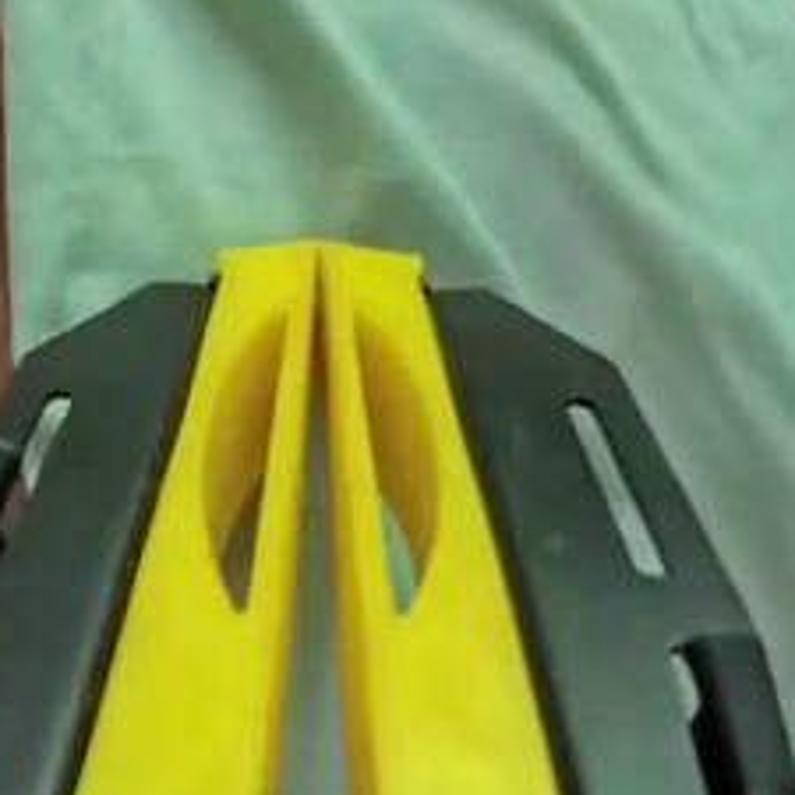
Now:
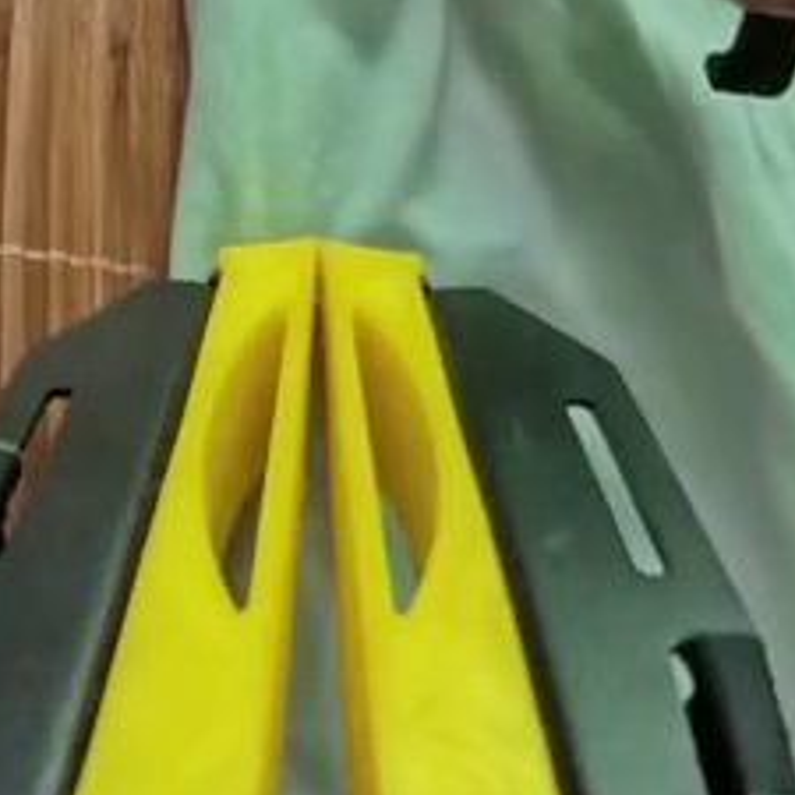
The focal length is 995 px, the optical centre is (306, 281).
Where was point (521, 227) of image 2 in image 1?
[417, 159]
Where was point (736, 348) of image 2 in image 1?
[677, 253]
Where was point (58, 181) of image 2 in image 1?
out of view
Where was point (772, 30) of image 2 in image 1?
moved
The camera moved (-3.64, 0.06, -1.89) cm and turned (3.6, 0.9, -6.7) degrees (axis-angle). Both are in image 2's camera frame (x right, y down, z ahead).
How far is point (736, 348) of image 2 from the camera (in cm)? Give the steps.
In image 1: (677, 253)
Lens distortion: too large to triangulate
Depth ≈ 33.1 cm
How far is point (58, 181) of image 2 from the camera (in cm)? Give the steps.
In image 1: out of view, so can't triangulate
Depth ≈ 18.3 cm
